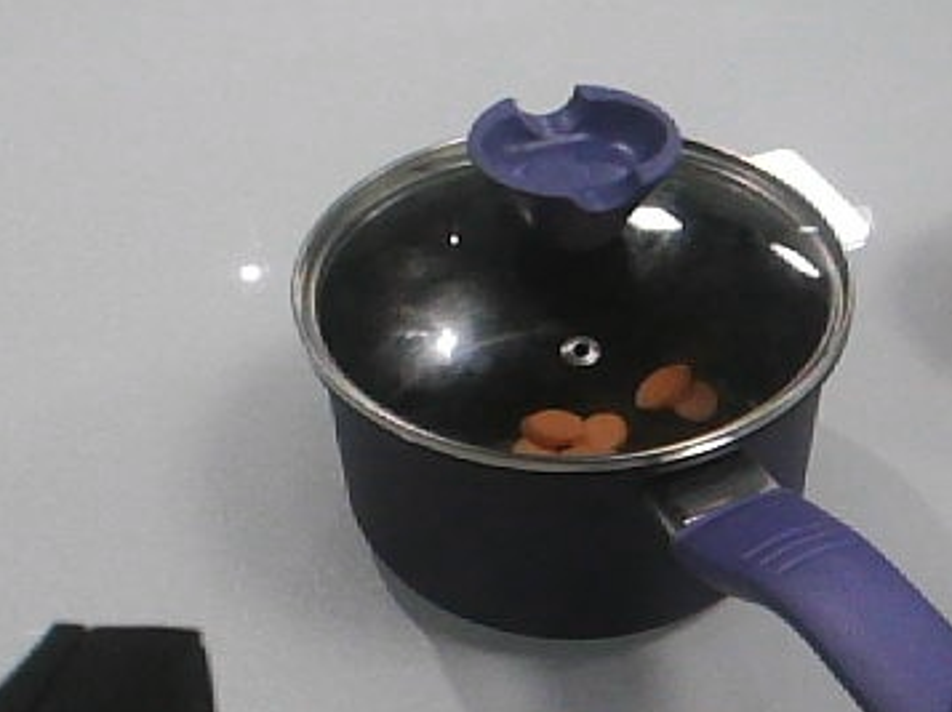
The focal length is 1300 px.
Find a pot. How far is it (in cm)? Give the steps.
Pixel: (612, 420)
Edge pixels: (574, 636), (744, 162)
Apparent size = √((744 - 574)² + (636 - 162)²) = 504 px
Physical size ≈ 17.1 cm
Distance = focal length × physical size / apparent size = 1300 × 17.1 / 504 = 44.1 cm
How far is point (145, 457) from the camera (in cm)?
48.1
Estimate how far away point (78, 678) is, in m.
0.093
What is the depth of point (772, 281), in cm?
41.2
